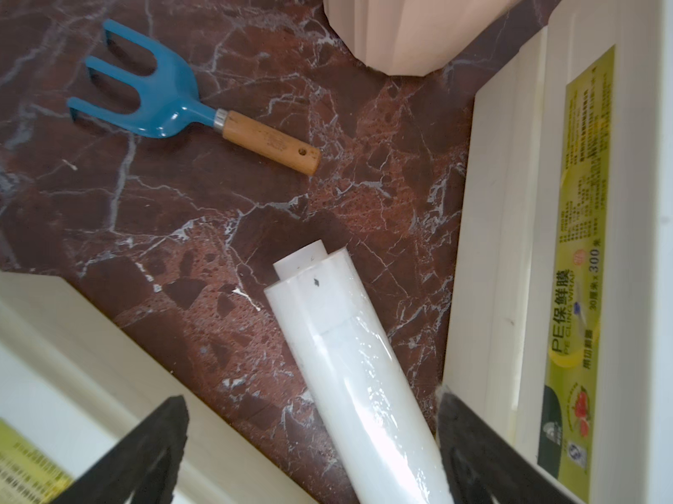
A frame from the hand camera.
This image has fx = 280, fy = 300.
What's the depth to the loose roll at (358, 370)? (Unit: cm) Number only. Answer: 18.8
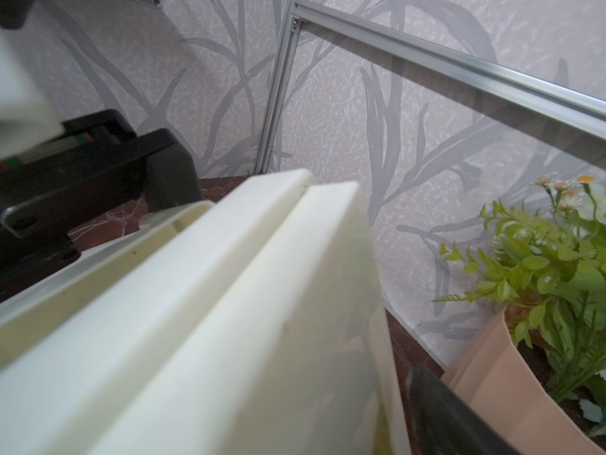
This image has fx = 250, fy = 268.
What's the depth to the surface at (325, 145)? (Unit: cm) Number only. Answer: 62.2
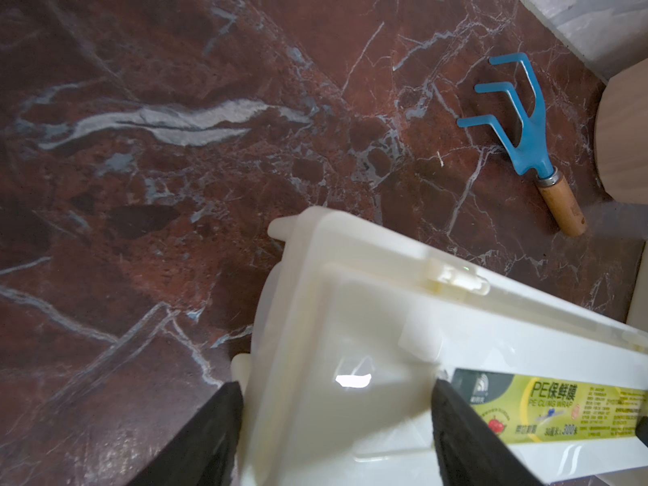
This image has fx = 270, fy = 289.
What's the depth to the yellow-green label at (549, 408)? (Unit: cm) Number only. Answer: 13.0
